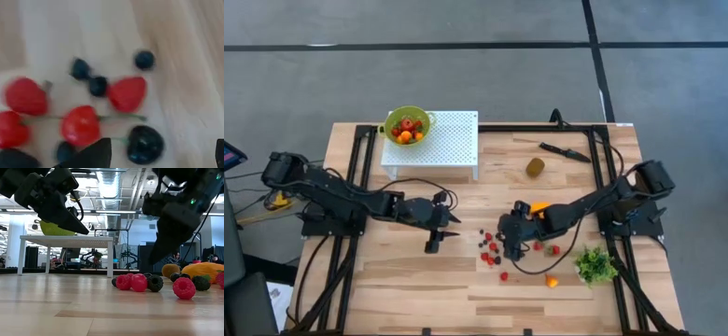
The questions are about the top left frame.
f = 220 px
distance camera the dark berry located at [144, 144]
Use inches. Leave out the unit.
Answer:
5.0
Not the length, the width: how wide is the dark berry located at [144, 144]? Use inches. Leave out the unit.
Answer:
0.9
